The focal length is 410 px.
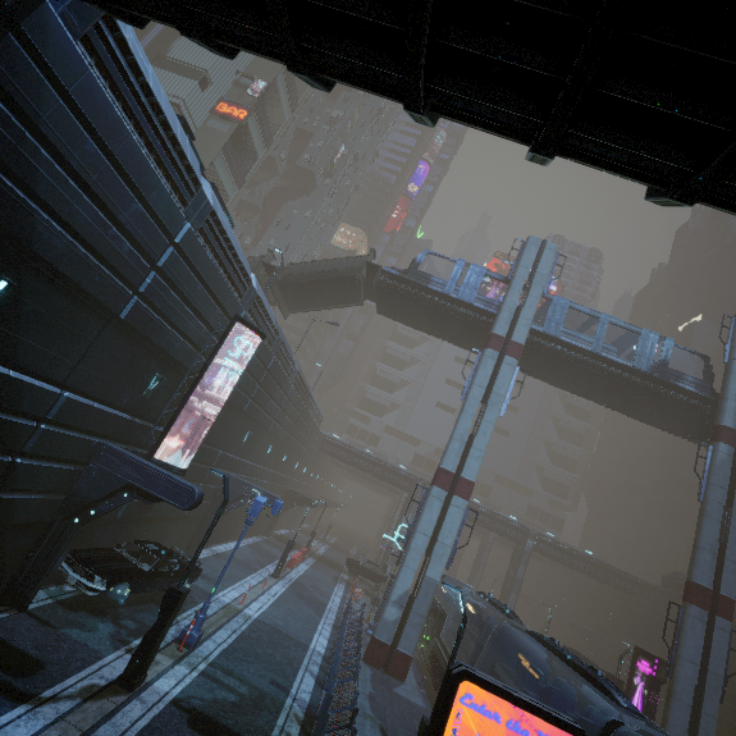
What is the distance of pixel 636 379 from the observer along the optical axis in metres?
25.9

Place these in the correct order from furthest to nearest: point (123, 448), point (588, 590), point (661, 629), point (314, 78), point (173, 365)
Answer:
1. point (588, 590)
2. point (661, 629)
3. point (173, 365)
4. point (123, 448)
5. point (314, 78)

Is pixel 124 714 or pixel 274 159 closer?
pixel 124 714

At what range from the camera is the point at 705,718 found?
63.0 ft

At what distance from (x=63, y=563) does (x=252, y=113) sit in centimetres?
4135

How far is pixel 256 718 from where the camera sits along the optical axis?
12.0 meters

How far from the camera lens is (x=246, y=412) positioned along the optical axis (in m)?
23.4

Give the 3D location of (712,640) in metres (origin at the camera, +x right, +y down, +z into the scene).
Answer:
(17.07, 13.50, 20.17)

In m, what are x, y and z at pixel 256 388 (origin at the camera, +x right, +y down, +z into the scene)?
(-6.36, 1.16, 23.52)

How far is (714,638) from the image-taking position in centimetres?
2020

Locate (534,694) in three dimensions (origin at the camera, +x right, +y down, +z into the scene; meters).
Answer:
(5.30, 10.37, 13.02)

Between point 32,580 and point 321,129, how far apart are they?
5981 centimetres

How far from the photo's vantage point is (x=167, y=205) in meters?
11.6

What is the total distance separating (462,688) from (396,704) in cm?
298

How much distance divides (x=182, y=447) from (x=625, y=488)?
8334 cm

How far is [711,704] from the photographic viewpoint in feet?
63.5

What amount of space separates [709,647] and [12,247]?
31152 millimetres

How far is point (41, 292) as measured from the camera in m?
9.42

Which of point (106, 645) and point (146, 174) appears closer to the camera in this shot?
point (146, 174)

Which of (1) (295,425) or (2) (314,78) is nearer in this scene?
(2) (314,78)

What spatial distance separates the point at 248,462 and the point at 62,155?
22.0m

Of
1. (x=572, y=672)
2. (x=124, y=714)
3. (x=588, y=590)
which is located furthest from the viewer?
(x=588, y=590)

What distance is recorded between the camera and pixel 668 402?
84.7 ft
